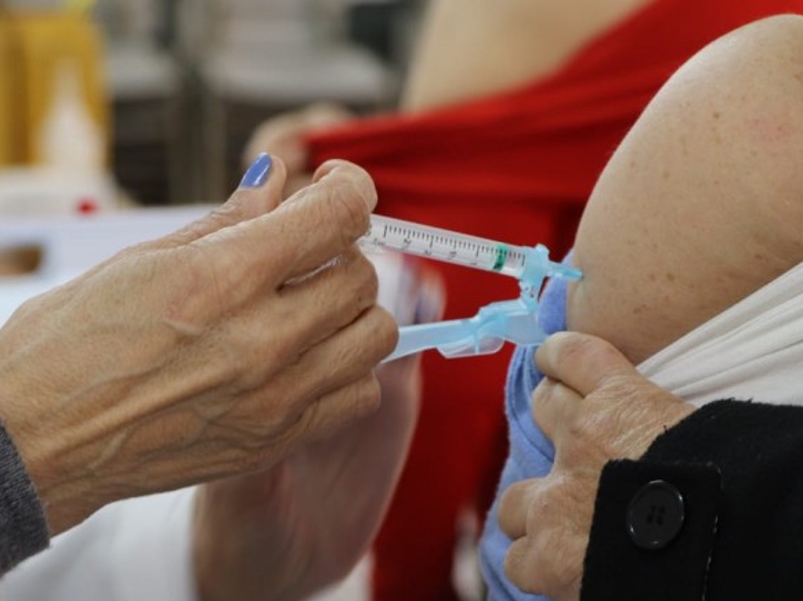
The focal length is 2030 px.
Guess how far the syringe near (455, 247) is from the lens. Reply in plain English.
From the viewpoint of this photo, the syringe near (455, 247) is 50.2 centimetres away.
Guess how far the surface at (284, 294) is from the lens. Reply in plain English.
From the viewpoint of this photo, the surface at (284, 294) is 46.7 centimetres away.
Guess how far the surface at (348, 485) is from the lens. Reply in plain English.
From the viewpoint of this photo, the surface at (348, 485) is 57.6 centimetres away.
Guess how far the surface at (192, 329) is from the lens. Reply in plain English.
From the viewpoint of this photo, the surface at (192, 329) is 45.7 centimetres away.
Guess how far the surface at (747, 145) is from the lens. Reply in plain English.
From the viewpoint of this photo, the surface at (747, 145) is 45.3 centimetres away.
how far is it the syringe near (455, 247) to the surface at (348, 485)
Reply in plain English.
In the real scene, the syringe near (455, 247) and the surface at (348, 485) are separated by 10.1 centimetres, point to point.
